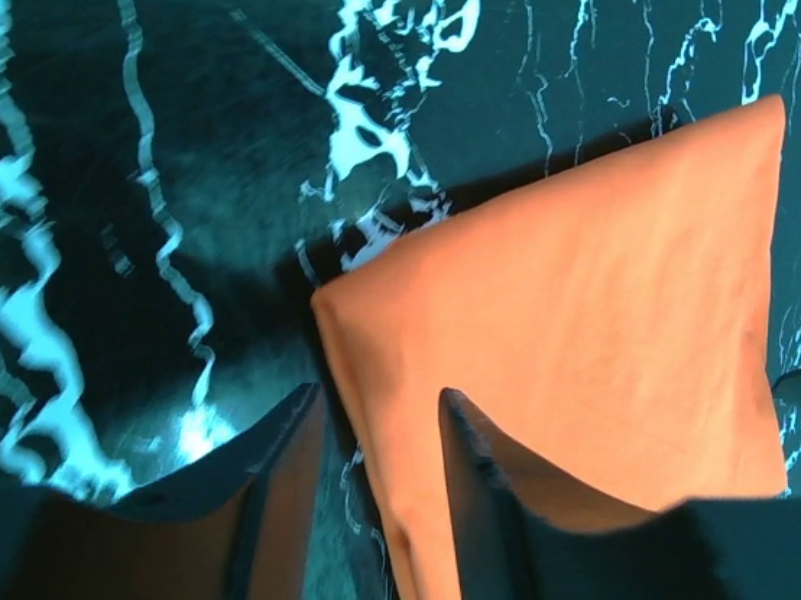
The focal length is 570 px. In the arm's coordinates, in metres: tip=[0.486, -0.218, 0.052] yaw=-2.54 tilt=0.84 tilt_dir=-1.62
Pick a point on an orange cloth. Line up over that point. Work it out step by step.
Orange cloth: at (593, 304)
Where the gripper would land: (341, 382)
Error right in the image ≈ 0.098 m
Error up in the image ≈ 0.016 m
Image right, in the arm's axes = (cos(yaw), sin(yaw)) = (cos(-2.54), sin(-2.54)) = (-0.824, -0.566)
Image up, in the arm's axes = (-sin(yaw), cos(yaw)) = (0.566, -0.824)
Move = error right · image right + error up · image up = 0.098 · (-0.824, -0.566) + 0.016 · (0.566, -0.824) = (-0.072, -0.069) m
Goal = tip + move = (0.486, -0.218) + (-0.072, -0.069) = (0.414, -0.287) m
Distance to move = √((-0.072)² + (-0.069)²) = 0.100 m
Lined up already (within 0.02 m)? 0.100 ≥ 0.02, so no
